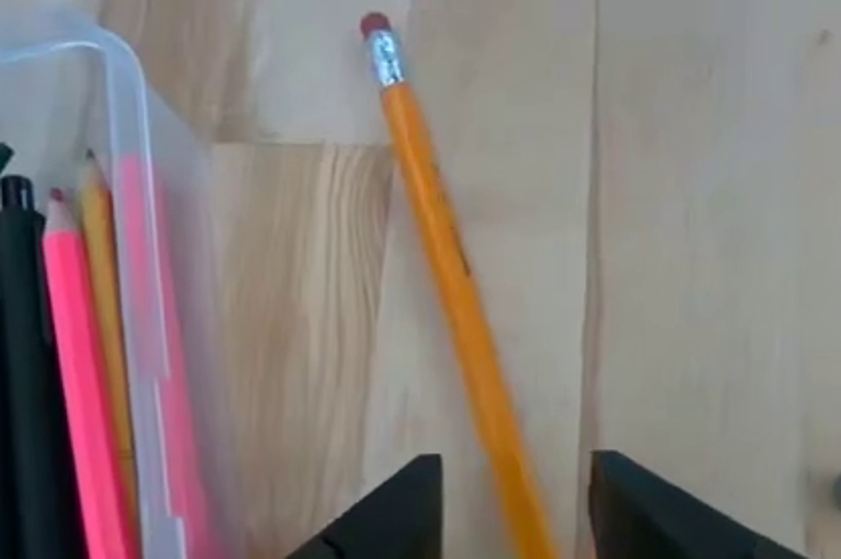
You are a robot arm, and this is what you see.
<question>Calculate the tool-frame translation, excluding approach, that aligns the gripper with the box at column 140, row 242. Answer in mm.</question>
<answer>The gripper should go 77 mm to the left and 34 mm up.</answer>
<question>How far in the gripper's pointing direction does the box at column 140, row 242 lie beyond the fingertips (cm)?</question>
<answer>I'd say 4.1 cm.</answer>
